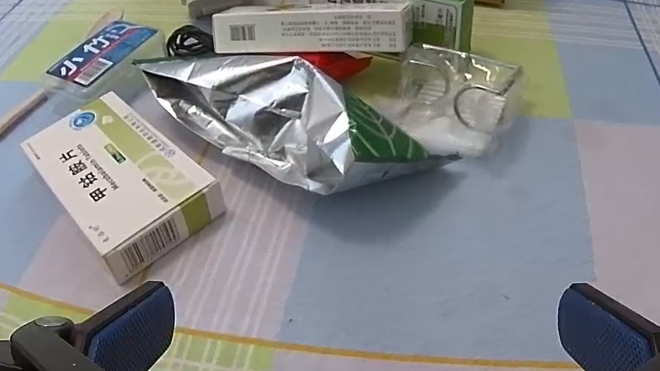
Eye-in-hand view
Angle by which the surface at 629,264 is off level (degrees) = 0
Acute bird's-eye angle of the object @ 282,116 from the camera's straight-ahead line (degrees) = 49
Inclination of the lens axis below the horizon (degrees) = 46
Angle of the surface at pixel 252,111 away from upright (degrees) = 47
